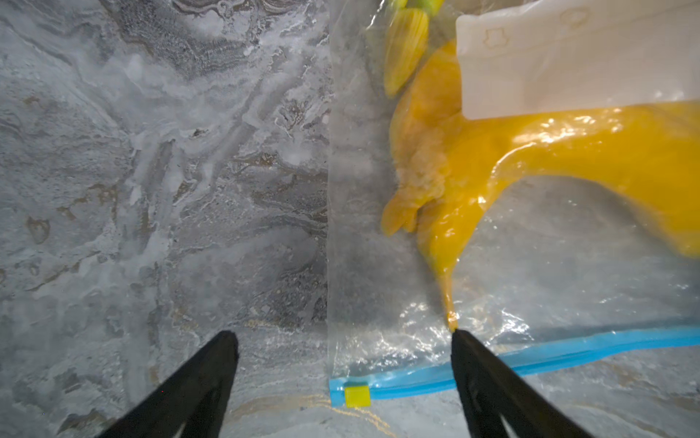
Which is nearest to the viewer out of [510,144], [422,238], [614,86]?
[614,86]

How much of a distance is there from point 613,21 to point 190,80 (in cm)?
19.8

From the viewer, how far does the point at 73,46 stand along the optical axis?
0.504ft

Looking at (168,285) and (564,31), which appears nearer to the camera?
(564,31)

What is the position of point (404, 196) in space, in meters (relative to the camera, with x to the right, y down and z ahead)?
(0.033, -0.006, 0.137)

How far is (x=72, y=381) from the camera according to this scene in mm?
145

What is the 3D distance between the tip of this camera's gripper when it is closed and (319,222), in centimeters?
7.0

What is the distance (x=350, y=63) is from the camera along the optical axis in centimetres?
15.2

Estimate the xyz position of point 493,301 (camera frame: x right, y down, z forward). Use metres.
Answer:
(0.088, 0.053, 0.146)

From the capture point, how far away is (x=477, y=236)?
0.482 feet

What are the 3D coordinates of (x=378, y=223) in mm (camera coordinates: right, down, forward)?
(20, 9, 148)

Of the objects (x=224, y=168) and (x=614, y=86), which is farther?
(x=224, y=168)

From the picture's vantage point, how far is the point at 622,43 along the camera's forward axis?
0.077m

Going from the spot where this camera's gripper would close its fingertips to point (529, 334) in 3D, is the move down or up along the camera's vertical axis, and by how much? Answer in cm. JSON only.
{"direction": "down", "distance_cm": 2.1}

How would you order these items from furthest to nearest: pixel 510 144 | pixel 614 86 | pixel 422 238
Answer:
pixel 422 238 > pixel 510 144 > pixel 614 86

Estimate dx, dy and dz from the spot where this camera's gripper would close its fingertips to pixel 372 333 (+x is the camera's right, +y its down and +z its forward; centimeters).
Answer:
(1.6, 2.0, 5.1)

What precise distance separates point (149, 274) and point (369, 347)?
5.45 inches

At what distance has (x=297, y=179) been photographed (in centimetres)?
15.0

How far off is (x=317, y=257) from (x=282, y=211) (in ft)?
0.109

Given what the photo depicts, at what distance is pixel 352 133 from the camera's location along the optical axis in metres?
0.150

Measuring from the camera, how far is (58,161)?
150 millimetres

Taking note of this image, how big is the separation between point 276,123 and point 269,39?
5.0 centimetres

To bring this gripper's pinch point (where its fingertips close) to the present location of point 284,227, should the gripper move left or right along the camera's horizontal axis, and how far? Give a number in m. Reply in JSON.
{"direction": "left", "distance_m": 0.037}

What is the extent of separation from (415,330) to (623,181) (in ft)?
0.407

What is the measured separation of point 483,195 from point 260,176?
0.410 feet

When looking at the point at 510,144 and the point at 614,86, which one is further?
the point at 510,144

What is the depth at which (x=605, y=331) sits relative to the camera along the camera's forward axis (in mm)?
145
